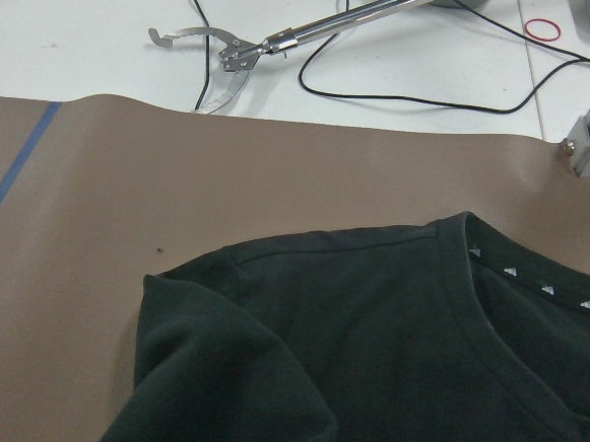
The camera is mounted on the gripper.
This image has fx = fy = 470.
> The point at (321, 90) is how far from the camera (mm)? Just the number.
509
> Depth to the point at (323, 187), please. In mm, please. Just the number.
305
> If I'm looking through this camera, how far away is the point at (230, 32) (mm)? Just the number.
535
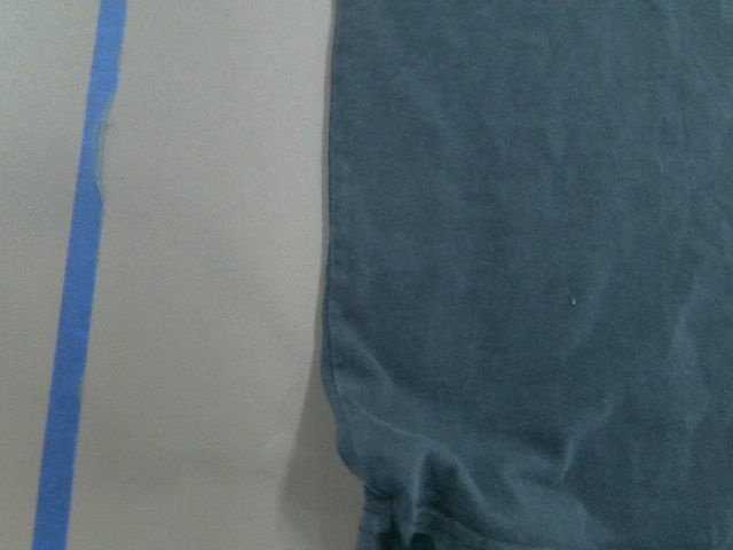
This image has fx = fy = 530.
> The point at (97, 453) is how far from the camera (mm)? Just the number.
173
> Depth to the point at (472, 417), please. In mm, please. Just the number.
193
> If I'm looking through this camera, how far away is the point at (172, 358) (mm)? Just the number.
183
